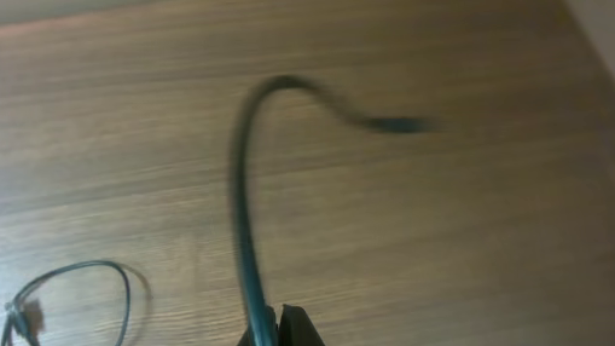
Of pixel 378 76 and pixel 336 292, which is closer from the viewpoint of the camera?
pixel 336 292

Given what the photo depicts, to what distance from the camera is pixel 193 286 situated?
33.8 cm

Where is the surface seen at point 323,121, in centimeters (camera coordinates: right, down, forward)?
(1.6, -5.4, 41.3)

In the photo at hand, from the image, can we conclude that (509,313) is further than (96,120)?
No

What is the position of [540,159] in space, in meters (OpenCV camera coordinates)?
(0.241, -0.014, 0.419)

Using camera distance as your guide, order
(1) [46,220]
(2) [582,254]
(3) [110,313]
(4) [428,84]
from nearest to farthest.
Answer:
(3) [110,313]
(1) [46,220]
(2) [582,254]
(4) [428,84]

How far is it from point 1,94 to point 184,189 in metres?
0.23

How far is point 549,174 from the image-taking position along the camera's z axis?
16.24 inches

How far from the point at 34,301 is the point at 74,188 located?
106 millimetres

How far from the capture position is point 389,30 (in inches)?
18.44

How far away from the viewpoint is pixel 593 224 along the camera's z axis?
1.299ft

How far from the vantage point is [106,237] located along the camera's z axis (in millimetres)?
347

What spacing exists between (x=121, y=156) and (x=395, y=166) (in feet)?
0.90

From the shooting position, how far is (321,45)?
0.45m

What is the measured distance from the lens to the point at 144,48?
0.43 metres

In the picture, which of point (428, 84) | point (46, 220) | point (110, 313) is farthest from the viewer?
point (428, 84)

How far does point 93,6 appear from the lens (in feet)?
1.47

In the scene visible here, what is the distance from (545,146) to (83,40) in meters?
0.52

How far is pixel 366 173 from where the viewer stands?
1.295 ft

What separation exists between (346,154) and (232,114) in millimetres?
125

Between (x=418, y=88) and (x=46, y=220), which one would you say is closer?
(x=46, y=220)

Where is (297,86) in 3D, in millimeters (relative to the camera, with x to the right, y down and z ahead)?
(-11, -94, 427)

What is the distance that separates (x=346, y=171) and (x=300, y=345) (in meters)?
0.33
